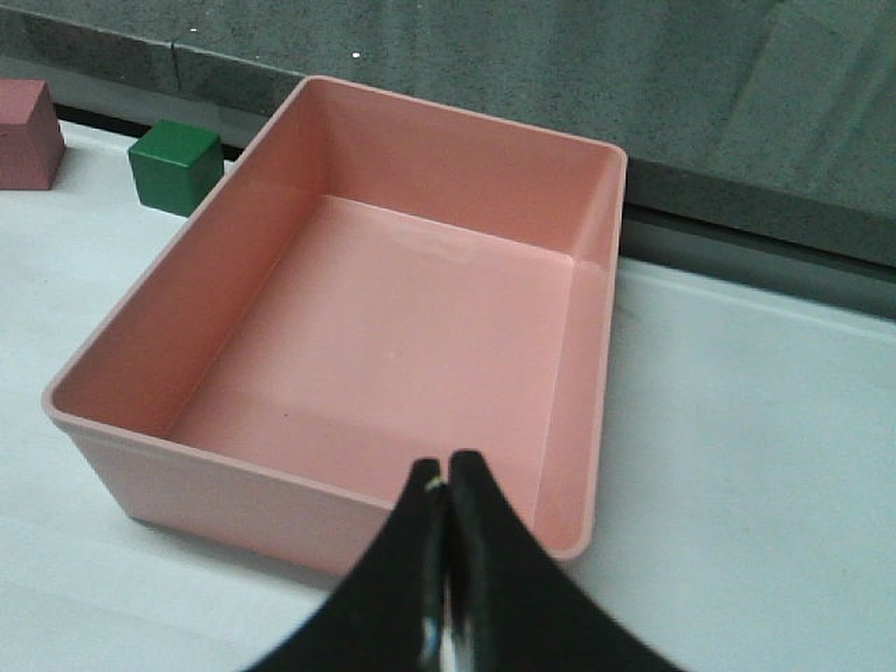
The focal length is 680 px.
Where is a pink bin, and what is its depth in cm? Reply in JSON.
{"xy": [384, 297], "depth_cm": 48.8}
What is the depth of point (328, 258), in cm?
50.8
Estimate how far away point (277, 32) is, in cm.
54.6
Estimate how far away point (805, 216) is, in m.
0.488
